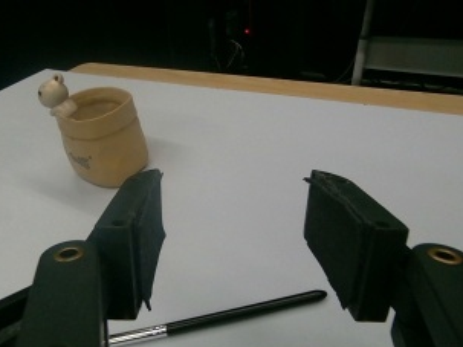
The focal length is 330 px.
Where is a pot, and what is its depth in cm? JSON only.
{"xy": [104, 138], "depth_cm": 29.5}
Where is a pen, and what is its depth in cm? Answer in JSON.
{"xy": [226, 317], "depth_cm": 20.5}
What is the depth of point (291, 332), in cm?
19.6
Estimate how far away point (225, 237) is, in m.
0.262
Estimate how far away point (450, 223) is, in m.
0.243
